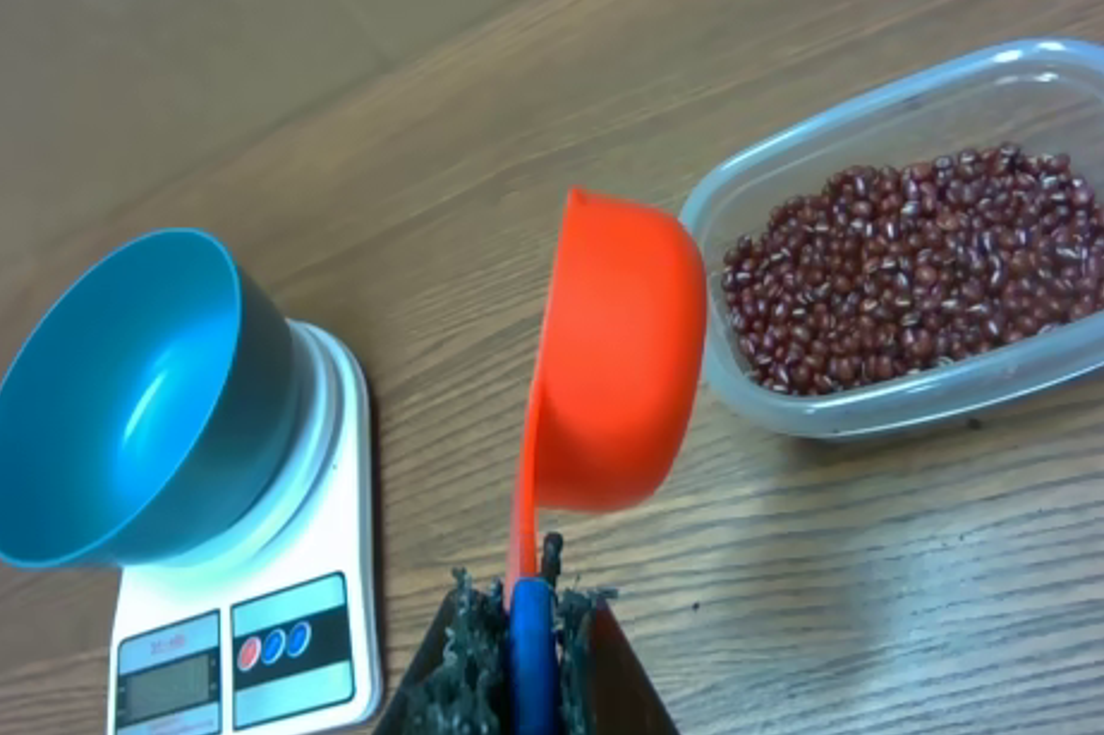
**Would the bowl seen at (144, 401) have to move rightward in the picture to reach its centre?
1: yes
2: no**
1

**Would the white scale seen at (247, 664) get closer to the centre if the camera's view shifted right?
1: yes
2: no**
2

